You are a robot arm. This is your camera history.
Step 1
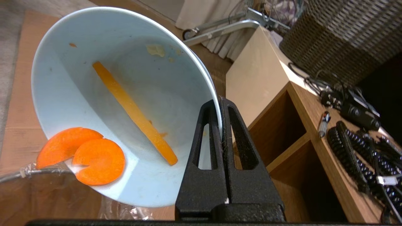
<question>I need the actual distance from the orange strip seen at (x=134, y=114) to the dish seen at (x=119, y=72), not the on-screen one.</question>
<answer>Approximately 0.034 meters</answer>
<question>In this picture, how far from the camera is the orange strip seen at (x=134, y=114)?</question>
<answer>Approximately 0.162 meters</answer>
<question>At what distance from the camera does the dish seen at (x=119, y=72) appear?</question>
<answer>Approximately 0.154 meters</answer>
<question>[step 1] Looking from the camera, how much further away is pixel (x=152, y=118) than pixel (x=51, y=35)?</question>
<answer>Approximately 0.066 meters</answer>
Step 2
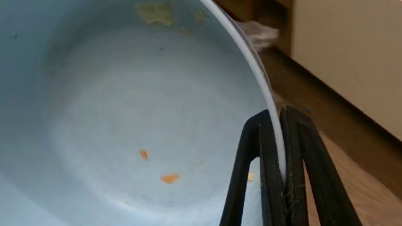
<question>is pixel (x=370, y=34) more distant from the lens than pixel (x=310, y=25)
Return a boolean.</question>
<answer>False</answer>
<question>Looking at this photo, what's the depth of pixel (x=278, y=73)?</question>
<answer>Approximately 1.204 meters</answer>
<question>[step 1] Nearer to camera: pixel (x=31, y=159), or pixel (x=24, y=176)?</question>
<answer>Pixel (x=24, y=176)</answer>
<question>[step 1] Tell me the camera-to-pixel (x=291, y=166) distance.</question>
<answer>Approximately 0.395 meters</answer>
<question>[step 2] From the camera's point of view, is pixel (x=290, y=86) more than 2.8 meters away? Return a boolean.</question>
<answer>False</answer>
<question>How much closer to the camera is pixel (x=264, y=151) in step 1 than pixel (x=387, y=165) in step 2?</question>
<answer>0.293 meters</answer>
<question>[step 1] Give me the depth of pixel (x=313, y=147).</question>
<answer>Approximately 0.361 meters</answer>
